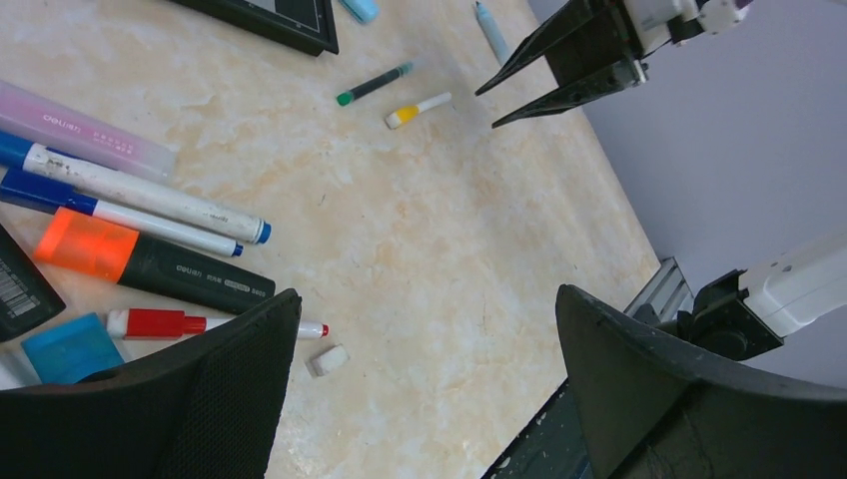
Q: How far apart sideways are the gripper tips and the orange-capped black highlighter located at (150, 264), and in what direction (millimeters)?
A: 134 millimeters left
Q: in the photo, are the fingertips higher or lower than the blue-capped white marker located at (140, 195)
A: lower
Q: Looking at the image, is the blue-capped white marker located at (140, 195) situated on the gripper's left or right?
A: left
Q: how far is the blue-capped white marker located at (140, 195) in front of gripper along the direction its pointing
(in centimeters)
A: 7.5 centimeters
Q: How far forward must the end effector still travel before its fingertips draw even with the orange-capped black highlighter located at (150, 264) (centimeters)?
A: 4.1 centimeters
